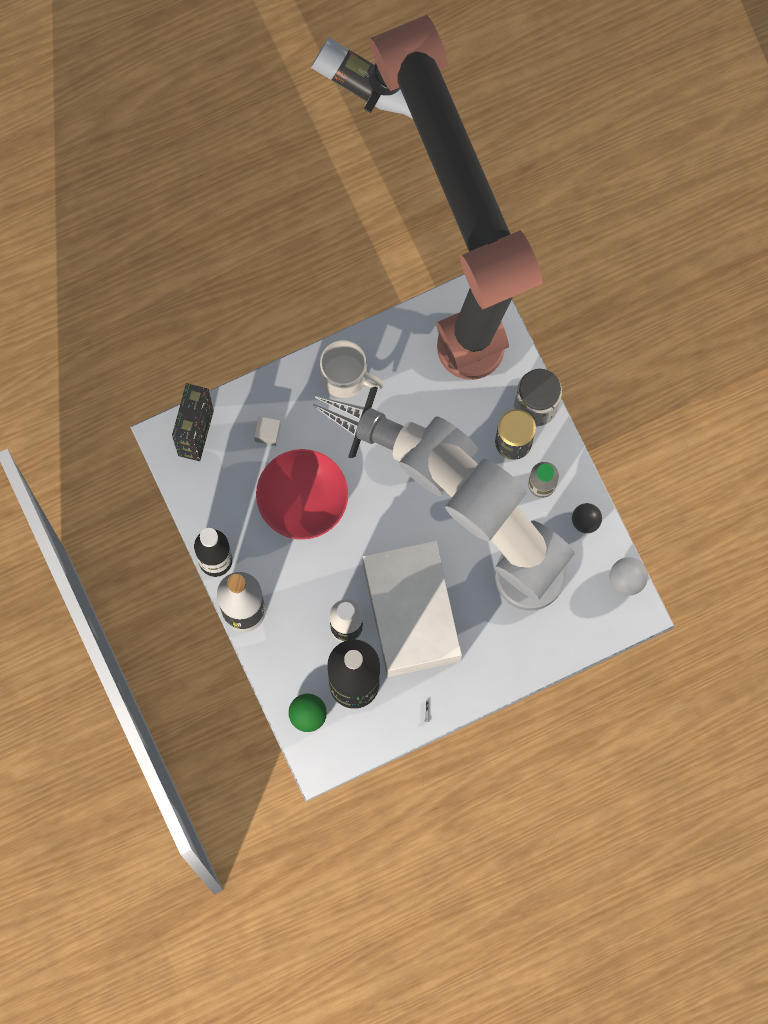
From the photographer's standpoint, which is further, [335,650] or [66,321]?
[66,321]

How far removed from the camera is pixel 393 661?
5103mm

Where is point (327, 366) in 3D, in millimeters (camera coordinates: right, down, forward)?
(-101, -259, 5281)

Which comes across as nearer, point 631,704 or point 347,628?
point 347,628

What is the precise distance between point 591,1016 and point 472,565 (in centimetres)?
121.4

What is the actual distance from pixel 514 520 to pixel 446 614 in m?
0.289

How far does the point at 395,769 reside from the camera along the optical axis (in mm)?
6057

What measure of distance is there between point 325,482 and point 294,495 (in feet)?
0.195

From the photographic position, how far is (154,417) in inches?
207.34

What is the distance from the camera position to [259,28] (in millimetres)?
6354

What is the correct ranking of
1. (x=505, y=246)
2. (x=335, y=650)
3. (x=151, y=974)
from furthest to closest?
(x=151, y=974), (x=335, y=650), (x=505, y=246)

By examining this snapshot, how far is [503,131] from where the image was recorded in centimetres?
631.4

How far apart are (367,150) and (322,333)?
412mm

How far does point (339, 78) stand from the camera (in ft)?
16.537

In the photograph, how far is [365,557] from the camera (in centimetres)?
513.7

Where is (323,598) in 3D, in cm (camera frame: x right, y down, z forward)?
(-10.6, 15.2, 520.7)

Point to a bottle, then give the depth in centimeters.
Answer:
(346, 620), 502.9 centimeters

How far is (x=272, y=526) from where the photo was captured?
5190 millimetres
